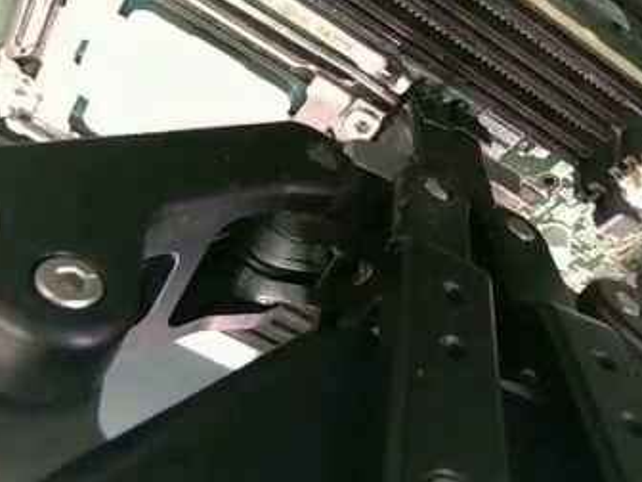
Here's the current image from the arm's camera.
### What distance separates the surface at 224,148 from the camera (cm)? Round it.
10 cm or so.

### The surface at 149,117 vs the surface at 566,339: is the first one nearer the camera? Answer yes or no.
no

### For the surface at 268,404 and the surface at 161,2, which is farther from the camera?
Probably the surface at 161,2.

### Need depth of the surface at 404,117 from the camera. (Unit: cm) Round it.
That's 15 cm.

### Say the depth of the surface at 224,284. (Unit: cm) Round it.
Estimated at 11 cm.

